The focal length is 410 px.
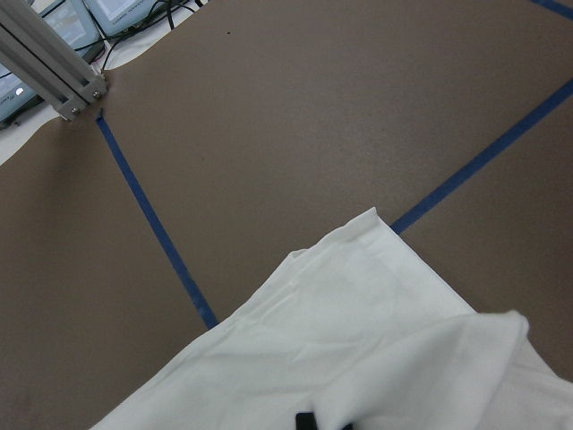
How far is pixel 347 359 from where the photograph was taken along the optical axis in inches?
11.10

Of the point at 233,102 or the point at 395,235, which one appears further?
the point at 233,102

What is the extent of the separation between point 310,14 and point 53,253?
37.5 centimetres

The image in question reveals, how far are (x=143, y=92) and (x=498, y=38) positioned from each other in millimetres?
381

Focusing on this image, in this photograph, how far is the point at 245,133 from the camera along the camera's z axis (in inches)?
16.22

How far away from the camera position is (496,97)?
1.105 feet

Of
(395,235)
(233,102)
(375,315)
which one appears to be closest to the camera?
(375,315)

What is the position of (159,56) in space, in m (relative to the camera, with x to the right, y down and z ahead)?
(-0.159, -0.196, 0.517)

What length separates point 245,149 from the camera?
15.85 inches

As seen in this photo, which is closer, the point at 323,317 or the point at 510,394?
the point at 510,394

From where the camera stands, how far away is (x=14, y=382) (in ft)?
1.22

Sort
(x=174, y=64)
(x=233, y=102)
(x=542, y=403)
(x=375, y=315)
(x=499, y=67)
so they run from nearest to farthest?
(x=542, y=403)
(x=375, y=315)
(x=499, y=67)
(x=233, y=102)
(x=174, y=64)

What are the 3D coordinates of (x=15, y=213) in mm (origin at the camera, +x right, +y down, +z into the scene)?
(-315, 0, 478)

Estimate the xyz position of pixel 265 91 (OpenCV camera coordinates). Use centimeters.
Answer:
(-2.3, -12.6, 42.8)

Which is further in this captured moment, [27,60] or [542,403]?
[27,60]

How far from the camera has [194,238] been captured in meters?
0.38

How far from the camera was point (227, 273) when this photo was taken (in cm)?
34.8

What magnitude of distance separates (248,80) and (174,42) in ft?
0.47

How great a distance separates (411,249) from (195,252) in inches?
7.27

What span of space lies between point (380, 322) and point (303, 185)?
13.5cm

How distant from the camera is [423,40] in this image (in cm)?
38.8

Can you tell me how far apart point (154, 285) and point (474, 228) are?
0.876 ft

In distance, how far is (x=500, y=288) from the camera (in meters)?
0.27
